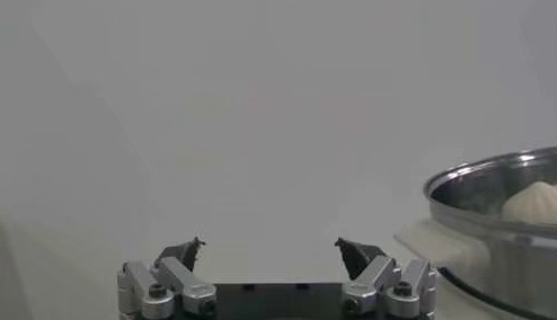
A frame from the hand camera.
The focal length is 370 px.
Operator: depth of point [261, 26]
Robot: 60.8 cm.
Operator: Depth check: is point [532, 3] in front of point [529, 282] from the camera's point of view? Yes or no?
Robot: No.
Operator: Any idea how far point [529, 282] is from point [261, 26]?
Robot: 49.6 cm.
Operator: For this image, determine the depth of point [497, 17].
Robot: 62.9 cm.
Operator: Give me the depth of point [381, 14].
Robot: 61.8 cm.
Operator: Estimate how far from the lens point [254, 219] is.
Robot: 66.3 cm.
Operator: Report the depth value at point [59, 3].
Robot: 57.9 cm.
